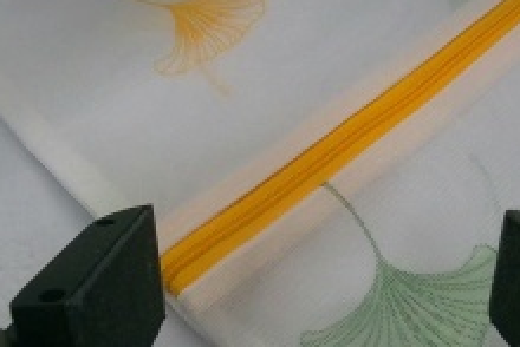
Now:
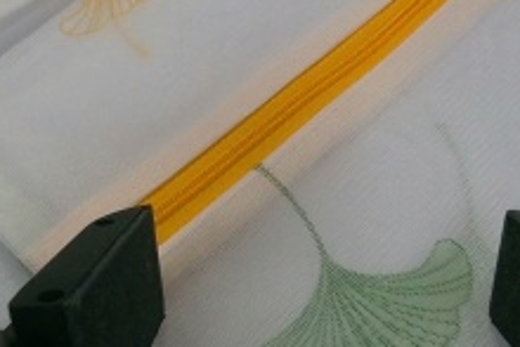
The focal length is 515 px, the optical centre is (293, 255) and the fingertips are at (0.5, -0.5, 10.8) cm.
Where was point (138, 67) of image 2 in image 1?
[220, 103]
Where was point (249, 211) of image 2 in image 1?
[317, 219]
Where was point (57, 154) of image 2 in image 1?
[154, 168]
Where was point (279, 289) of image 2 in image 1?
[342, 282]
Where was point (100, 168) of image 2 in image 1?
[190, 181]
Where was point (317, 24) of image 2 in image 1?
[372, 72]
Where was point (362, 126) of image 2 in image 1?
[410, 154]
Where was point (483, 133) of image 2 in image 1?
[511, 163]
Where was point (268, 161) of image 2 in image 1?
[332, 180]
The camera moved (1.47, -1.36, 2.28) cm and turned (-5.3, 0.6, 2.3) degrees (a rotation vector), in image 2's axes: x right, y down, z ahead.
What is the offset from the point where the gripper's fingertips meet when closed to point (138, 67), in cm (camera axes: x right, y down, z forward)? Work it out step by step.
In image 1: (220, 103)
Lens distortion: small
With the camera's turn undone = (220, 103) rotated by (5.3, -0.6, -2.3) degrees = (205, 53)
Shift in x = 205 - 138 = 67 px
Pixels from centre = 205 - 293 = -88 px
Depth = (focal length * move right - pixels from centre * move ahead) / shift = (515 * 1.47 - (-88) * 2.28) / 67 = (757.05 - (-200.64)) / 67 = 957.69 / 67 = 14.3 cm
Right of the camera = (x - centre x) * depth / focal length = (138 - 293) * 14.3 / 515 = -4.3 cm
Down from the camera = (y - centre y) * depth / focal length = (67 - 255) * 14.3 / 515 = -5.2 cm
Offset = (right, down, depth) - fingertips = (-4.3, -5.2, 14.3) - (0.5, -0.5, 10.8) = (-4.8, -4.7, 3.5) cm
Between the fingers? no
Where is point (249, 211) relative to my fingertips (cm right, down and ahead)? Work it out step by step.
In image 1: (317, 219)
Lens distortion: small
With the camera's turn undone = (317, 219) rotated by (5.3, -0.6, -2.3) degrees = (309, 170)
Shift in x = 309 - 249 = 60 px
Pixels from centre = 309 - 293 = 16 px
Depth = (focal length * move right - pixels from centre * move ahead) / shift = (515 * 1.47 - 16 * 2.28) / 60 = (757.05 - 36.48) / 60 = 720.57 / 60 = 12.0 cm
Right of the camera = (x - centre x) * depth / focal length = (249 - 293) * 12.0 / 515 = -1.0 cm
Down from the camera = (y - centre y) * depth / focal length = (211 - 255) * 12.0 / 515 = -1.0 cm
Offset = (right, down, depth) - fingertips = (-1.0, -1.0, 12.0) - (0.5, -0.5, 10.8) = (-1.5, -0.5, 1.2) cm
Between the fingers? maybe
